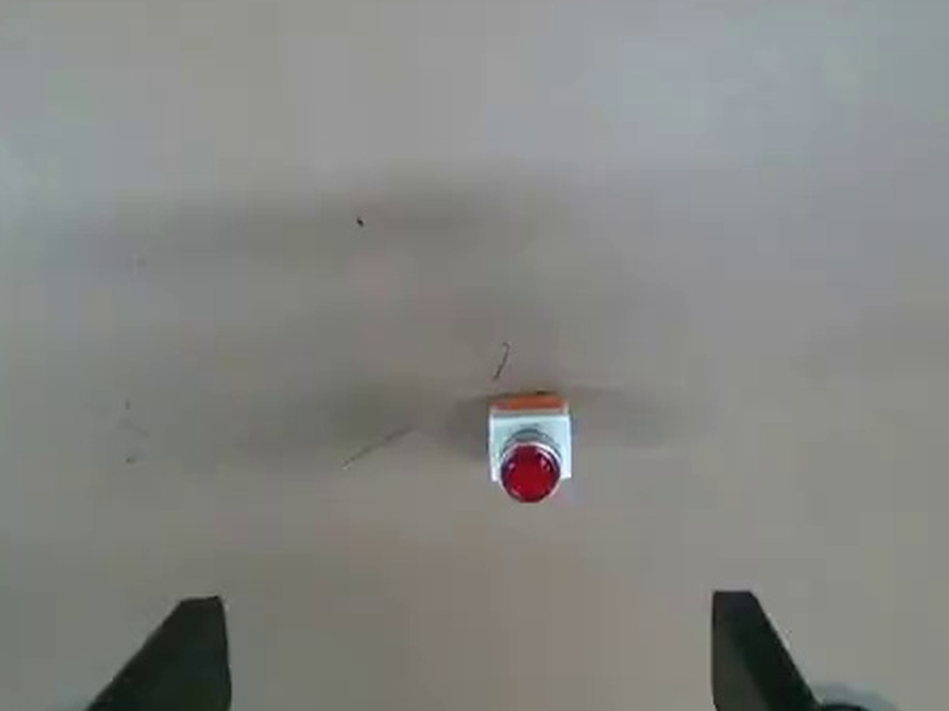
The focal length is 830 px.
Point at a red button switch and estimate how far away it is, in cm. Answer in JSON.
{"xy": [531, 472], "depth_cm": 34.0}
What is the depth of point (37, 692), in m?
0.453
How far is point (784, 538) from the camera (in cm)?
42.7
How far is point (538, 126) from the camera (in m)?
0.390
